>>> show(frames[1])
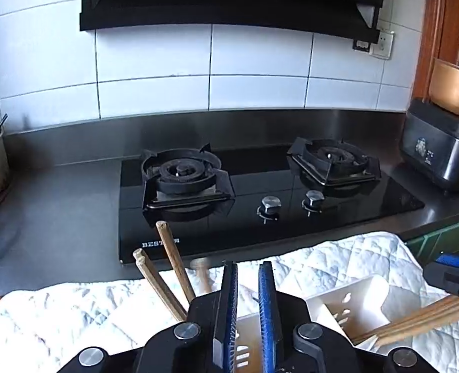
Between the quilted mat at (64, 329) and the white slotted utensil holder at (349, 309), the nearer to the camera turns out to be the white slotted utensil holder.
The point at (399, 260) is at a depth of 49.4cm.
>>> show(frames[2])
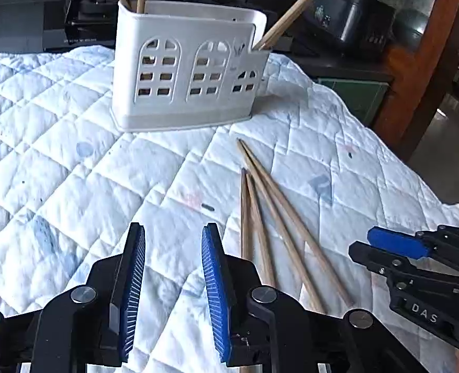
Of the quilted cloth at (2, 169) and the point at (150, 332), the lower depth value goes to the point at (150, 332).
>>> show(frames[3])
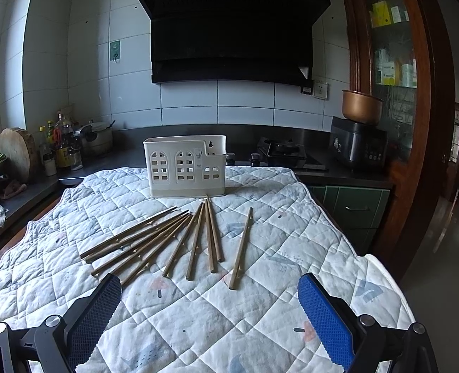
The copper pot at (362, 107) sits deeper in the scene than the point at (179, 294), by 57.9cm.
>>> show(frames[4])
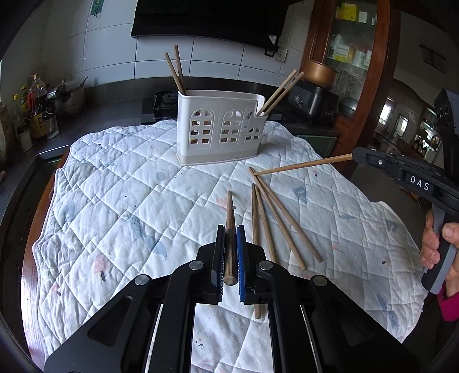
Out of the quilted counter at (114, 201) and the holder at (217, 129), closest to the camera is the quilted counter.
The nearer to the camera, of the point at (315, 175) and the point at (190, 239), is the point at (190, 239).
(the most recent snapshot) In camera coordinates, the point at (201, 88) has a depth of 95.3cm.
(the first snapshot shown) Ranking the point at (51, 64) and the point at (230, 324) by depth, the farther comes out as the point at (51, 64).
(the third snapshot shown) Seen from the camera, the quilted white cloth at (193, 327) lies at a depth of 20.9cm.
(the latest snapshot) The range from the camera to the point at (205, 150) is 35.1cm.
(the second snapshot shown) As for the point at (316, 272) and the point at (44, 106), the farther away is the point at (44, 106).
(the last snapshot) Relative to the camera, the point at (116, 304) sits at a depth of 4.9cm.
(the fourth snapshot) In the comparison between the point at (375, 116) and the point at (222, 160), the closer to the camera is the point at (222, 160).
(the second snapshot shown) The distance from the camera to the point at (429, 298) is 17.3cm.
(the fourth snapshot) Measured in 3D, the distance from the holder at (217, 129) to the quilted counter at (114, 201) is 23.1cm.
